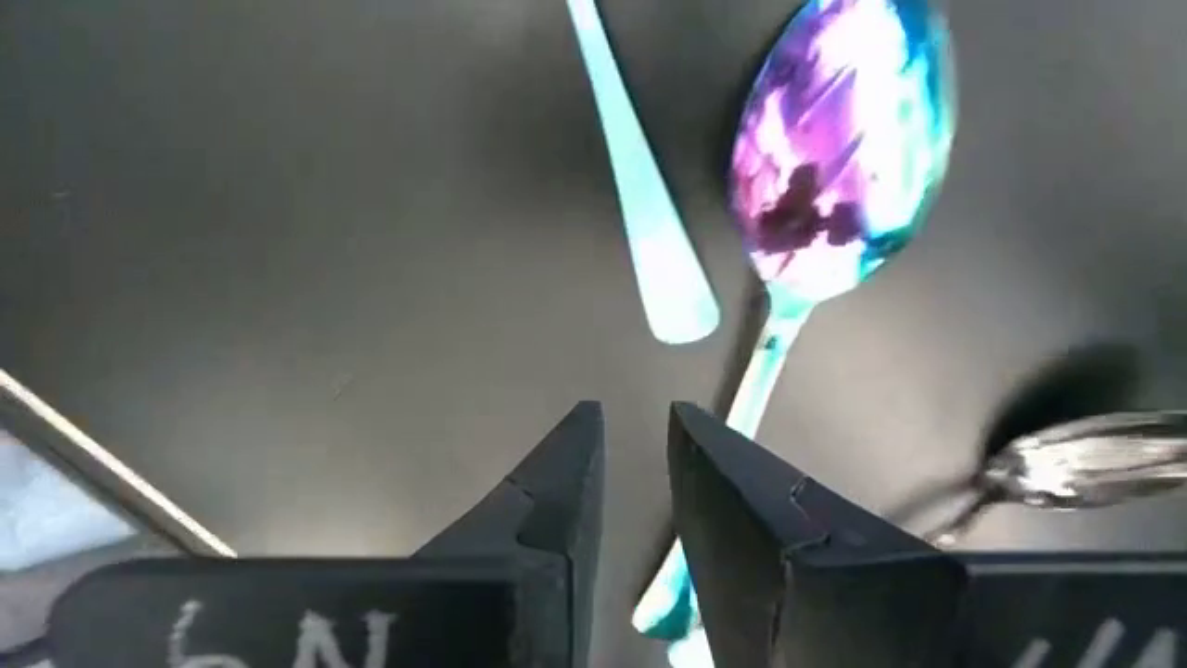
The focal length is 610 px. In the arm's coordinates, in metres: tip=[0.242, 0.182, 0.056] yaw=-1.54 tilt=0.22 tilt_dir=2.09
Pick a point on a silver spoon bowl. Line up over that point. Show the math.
Silver spoon bowl: at (1095, 455)
Going straight down, the gripper lands at: (674, 298)
Gap right in the image ≈ 0.113 m
Gap up in the image ≈ -0.035 m
Image right, in the arm's axes = (cos(yaw), sin(yaw)) = (cos(-1.54), sin(-1.54)) = (0.031, -1.000)
Image up, in the arm's axes = (-sin(yaw), cos(yaw)) = (1.000, 0.031)
Move = gap right × image right + gap up × image up = 0.113 × (0.031, -1.000) + (-0.035) × (1.000, 0.031) = (-0.031, -0.114) m
Goal = tip + move = (0.242, 0.182) + (-0.031, -0.114) = (0.211, 0.068) m
Length of the move = √((-0.031)² + (-0.114)²) = 0.118 m
Lined up already (within 0.02 m)? 0.118 ≥ 0.02, so no
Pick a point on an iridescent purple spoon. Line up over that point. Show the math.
Iridescent purple spoon: at (844, 130)
Going straight down, the gripper lands at: (674, 298)
Gap right in the image ≈ 0.034 m
Gap up in the image ≈ 0.046 m
Image right, in the arm's axes = (cos(yaw), sin(yaw)) = (cos(-1.54), sin(-1.54)) = (0.031, -1.000)
Image up, in the arm's axes = (-sin(yaw), cos(yaw)) = (1.000, 0.031)
Move = gap right × image right + gap up × image up = 0.034 × (0.031, -1.000) + 0.046 × (1.000, 0.031) = (0.047, -0.033) m
Goal = tip + move = (0.242, 0.182) + (0.047, -0.033) = (0.289, 0.149) m
Length of the move = √(0.047² + (-0.033)²) = 0.057 m
Lined up already (within 0.02 m)? 0.057 ≥ 0.02, so no
